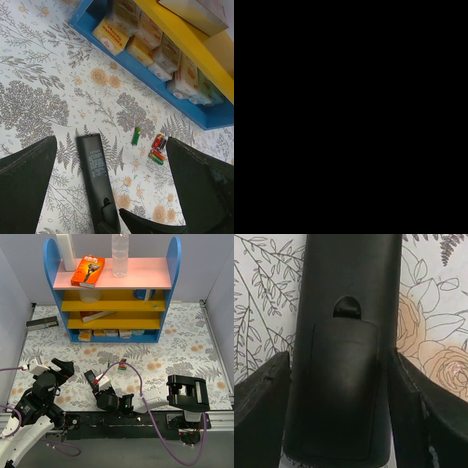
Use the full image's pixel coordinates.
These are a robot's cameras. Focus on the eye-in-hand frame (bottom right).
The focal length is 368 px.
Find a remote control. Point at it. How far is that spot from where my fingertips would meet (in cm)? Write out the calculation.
Where the fingertips would meet: at (338, 361), depth ≈ 14.9 cm
Remote control: at (346, 254), depth ≈ 16.9 cm
Forward = object depth - fingertip depth = 16.9 - 14.9 = 2.0 cm
Right of the fingertips ≈ 0.4 cm
Down from the fingertips ≈ -4.6 cm
Straight-line distance = sqrt(forward^2 + right^2 + down^2) = sqrt(2.0^2 + 0.4^2 + (-4.6)^2) = 5.0 cm
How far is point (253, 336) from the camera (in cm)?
17.9
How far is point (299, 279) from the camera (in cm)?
18.4
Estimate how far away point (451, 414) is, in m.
0.086
